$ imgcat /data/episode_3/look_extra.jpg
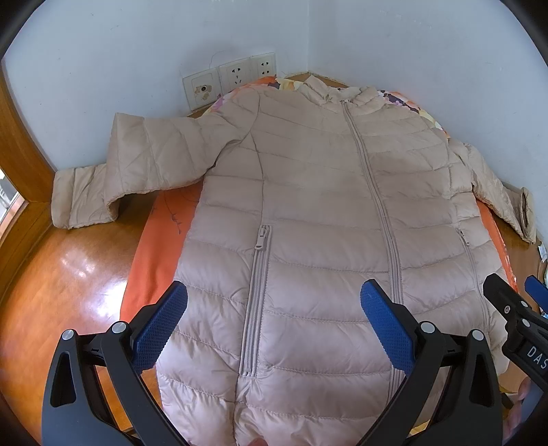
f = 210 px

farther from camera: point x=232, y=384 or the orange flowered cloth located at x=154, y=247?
orange flowered cloth located at x=154, y=247
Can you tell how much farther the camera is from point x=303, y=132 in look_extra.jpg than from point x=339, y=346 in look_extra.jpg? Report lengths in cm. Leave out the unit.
14.4
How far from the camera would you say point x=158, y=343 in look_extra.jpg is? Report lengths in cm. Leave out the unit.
7.0
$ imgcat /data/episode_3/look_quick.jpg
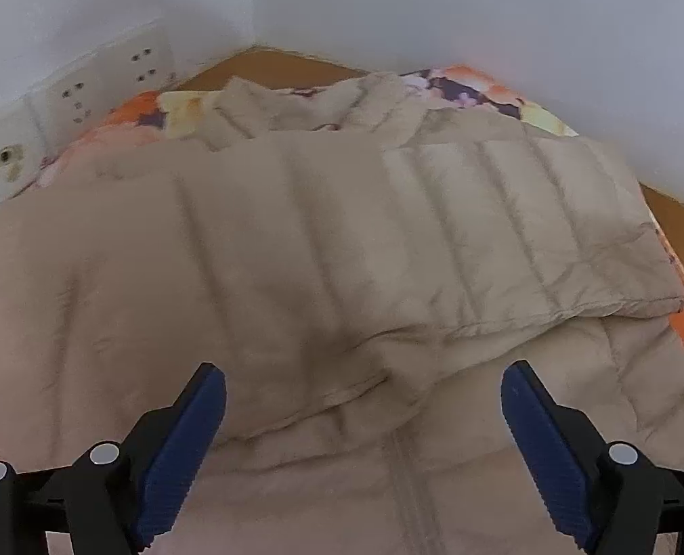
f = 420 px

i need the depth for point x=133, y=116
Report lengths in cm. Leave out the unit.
31.8
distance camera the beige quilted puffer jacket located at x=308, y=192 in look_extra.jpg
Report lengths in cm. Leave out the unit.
22.6
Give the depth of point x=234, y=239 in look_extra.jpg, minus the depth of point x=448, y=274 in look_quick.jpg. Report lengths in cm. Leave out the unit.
-3.3
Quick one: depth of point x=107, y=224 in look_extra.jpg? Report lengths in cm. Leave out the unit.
24.8
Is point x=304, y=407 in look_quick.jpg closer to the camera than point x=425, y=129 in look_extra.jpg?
yes
